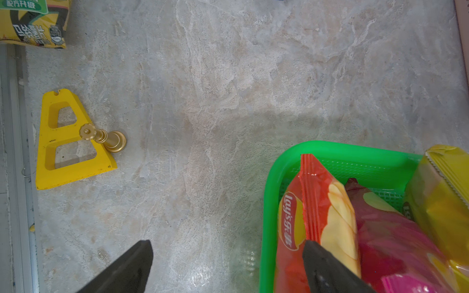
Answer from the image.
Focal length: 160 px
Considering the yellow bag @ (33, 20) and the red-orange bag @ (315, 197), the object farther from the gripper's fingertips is the yellow bag.
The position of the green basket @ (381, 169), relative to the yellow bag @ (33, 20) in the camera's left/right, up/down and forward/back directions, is 44.2cm to the right, 17.2cm down and 1.7cm forward.
